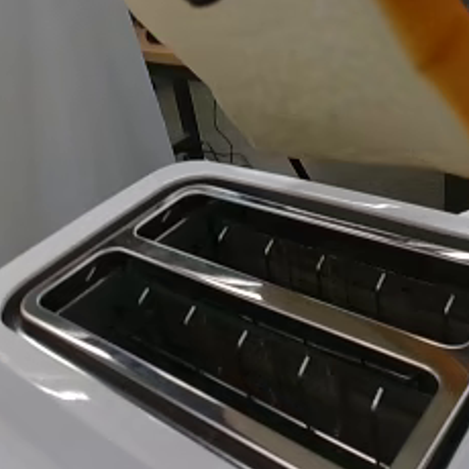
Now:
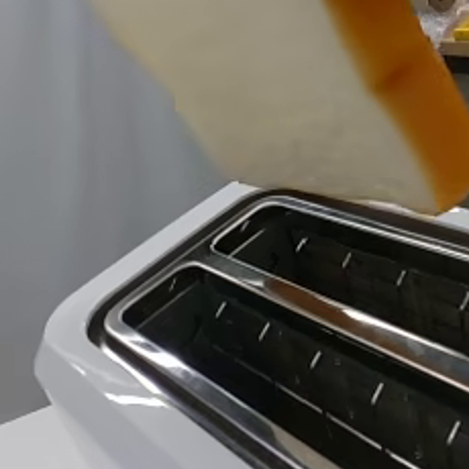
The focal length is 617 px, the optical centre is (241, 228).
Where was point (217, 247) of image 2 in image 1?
[140, 233]
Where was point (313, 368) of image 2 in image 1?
[239, 347]
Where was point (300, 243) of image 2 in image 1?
[222, 232]
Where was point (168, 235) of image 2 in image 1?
[87, 222]
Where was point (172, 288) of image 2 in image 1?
[93, 274]
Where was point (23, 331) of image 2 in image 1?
out of view
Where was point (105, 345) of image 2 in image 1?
[21, 331]
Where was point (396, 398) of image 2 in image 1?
[319, 374]
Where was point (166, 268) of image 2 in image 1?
[86, 253]
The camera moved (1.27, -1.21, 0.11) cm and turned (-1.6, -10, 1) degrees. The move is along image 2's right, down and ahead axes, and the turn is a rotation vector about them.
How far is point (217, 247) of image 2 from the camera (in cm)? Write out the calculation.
Same point in image 1: (140, 233)
Lens distortion: small
Without the rotation = (140, 233) rotated by (1.6, 10, -1) degrees = (249, 217)
Parallax in x = 249 − 217 = 32 px
Pixels from centre = 249 − 241 = 8 px
Depth = (focal length × move right − pixels from centre × move ahead) ÷ parallax = (617 × 1.27 − 8 × 0.11) ÷ 32 = (783.59 − 0.88) ÷ 32 = 782.71 ÷ 32 = 24.5 cm
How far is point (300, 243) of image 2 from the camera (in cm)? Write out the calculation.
Same point in image 1: (222, 232)
Lens distortion: small
Without the rotation = (222, 232) rotated by (1.6, 10, -1) degrees = (330, 214)
Parallax in x = 330 − 300 = 30 px
Pixels from centre = 330 − 241 = 89 px
Depth = (focal length × move right − pixels from centre × move ahead) ÷ parallax = (617 × 1.27 − 89 × 0.11) ÷ 30 = (783.59 − 9.79) ÷ 30 = 773.8 ÷ 30 = 25.8 cm
